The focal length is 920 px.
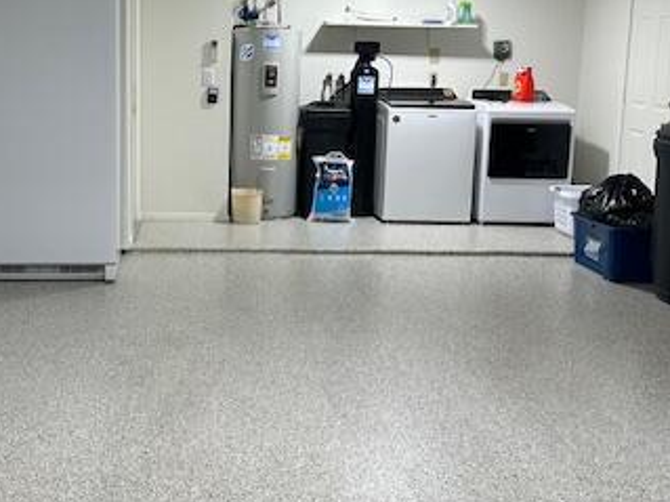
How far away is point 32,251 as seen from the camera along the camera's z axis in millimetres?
5071

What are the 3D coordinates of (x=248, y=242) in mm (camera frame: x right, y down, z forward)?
(-605, -60, 6362)

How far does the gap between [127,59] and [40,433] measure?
3.20 m

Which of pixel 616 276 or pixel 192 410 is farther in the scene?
pixel 616 276

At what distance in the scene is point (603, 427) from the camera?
359 centimetres

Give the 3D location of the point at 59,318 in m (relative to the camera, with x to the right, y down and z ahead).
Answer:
(-1.40, 0.34, 4.55)

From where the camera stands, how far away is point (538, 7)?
795 cm

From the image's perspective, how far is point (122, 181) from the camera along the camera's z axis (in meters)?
5.75

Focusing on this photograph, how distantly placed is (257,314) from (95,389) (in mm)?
1314

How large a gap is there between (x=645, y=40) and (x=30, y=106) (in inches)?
177

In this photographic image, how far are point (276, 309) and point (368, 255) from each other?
58.6 inches

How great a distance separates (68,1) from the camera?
188 inches

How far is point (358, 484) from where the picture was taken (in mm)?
2998

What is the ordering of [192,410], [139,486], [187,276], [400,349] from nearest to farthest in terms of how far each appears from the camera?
1. [139,486]
2. [192,410]
3. [400,349]
4. [187,276]

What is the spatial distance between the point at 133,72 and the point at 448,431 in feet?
12.3

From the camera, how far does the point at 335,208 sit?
723 cm

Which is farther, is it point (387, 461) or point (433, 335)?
point (433, 335)

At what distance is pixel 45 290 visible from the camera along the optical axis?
501cm

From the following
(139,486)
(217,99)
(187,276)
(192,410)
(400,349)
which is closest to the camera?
(139,486)

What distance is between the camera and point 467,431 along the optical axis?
3471 millimetres

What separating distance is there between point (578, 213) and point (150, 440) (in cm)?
391

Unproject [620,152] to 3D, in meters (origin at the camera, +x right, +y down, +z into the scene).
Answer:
(2.19, -0.78, 7.39)

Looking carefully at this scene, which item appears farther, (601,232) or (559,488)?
(601,232)
